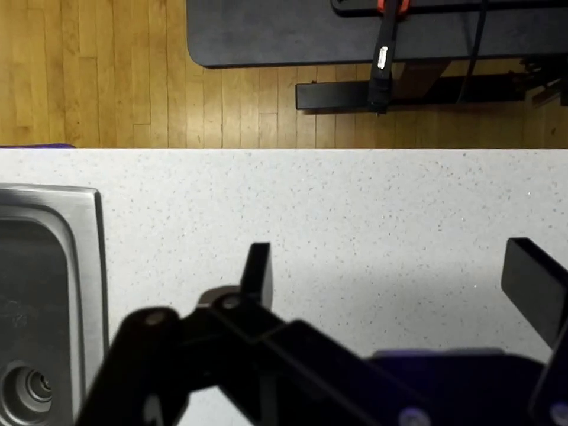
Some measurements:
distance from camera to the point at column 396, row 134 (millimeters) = 1245
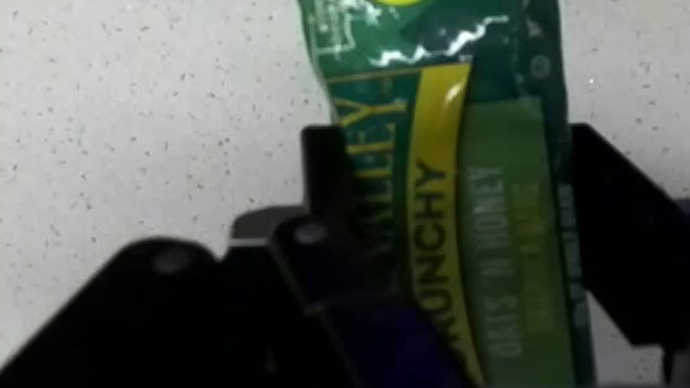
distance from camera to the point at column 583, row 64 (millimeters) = 428
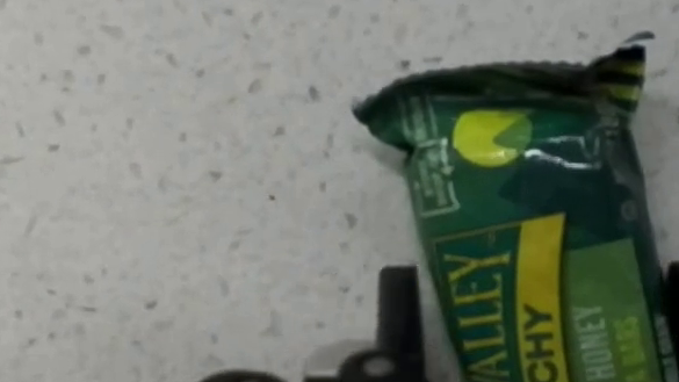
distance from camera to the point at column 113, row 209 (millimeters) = 192
